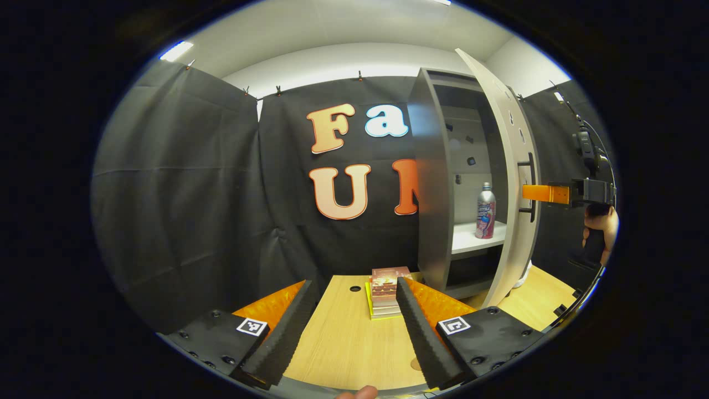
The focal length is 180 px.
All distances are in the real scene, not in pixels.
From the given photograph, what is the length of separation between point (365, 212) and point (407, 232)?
25.3 cm

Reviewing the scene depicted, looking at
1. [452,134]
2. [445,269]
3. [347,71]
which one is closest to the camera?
[445,269]

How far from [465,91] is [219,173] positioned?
3.407 feet

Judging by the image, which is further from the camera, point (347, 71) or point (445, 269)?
point (347, 71)

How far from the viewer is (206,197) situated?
0.550 meters

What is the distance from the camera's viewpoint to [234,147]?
2.350 ft

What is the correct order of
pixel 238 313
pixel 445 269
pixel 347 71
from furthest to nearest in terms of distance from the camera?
pixel 347 71 → pixel 445 269 → pixel 238 313

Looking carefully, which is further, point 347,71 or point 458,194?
point 347,71

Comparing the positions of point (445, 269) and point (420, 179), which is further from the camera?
point (420, 179)

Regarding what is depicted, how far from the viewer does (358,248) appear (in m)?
0.944

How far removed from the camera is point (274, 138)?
0.926 m

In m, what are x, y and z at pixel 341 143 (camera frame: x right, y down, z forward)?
(-0.064, -0.368, 0.915)

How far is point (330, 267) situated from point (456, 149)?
3.175ft

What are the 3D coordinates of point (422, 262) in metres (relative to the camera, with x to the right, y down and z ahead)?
(0.299, 0.290, 0.687)

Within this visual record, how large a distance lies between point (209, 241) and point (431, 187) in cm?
88.0

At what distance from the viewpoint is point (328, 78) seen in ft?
2.945

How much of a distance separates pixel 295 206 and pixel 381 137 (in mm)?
652

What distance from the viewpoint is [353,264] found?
37.68 inches

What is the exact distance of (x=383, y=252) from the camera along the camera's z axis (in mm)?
924

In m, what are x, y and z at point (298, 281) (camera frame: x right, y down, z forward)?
(-0.338, 0.549, 0.957)

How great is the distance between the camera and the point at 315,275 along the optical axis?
1000 mm

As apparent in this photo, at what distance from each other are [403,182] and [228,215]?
2.824 feet

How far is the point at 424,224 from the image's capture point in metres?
0.659
